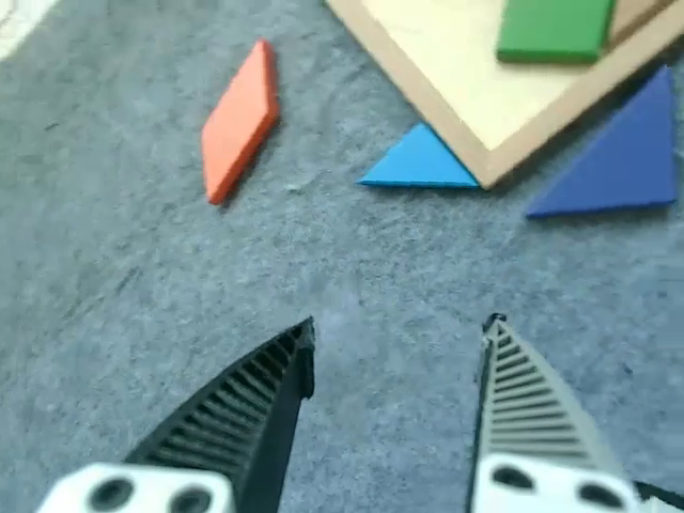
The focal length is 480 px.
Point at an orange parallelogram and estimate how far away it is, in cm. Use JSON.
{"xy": [241, 120], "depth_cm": 22.1}
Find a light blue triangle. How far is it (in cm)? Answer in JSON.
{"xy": [421, 164], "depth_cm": 19.2}
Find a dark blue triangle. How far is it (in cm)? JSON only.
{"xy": [621, 161], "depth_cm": 16.9}
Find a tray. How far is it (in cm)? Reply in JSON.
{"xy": [449, 42], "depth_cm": 19.6}
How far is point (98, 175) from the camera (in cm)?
26.0
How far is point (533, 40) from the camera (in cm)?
17.7
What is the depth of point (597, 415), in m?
0.18
